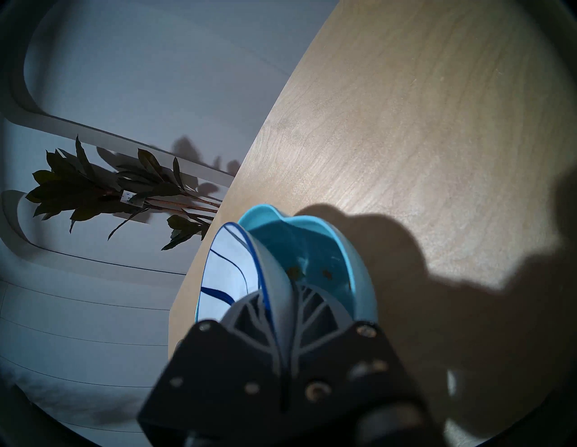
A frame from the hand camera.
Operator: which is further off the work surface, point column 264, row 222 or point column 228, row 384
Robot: Point column 228, row 384.
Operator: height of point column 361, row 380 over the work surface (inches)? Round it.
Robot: 3 inches.
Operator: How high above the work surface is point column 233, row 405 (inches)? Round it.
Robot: 4 inches.
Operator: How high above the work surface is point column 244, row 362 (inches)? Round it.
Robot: 4 inches.
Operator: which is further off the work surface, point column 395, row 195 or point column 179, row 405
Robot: Point column 179, row 405.
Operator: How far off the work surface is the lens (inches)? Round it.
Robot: 5 inches.
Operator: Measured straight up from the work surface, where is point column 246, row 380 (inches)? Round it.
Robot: 4 inches.
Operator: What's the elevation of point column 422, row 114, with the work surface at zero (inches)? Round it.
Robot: 0 inches.
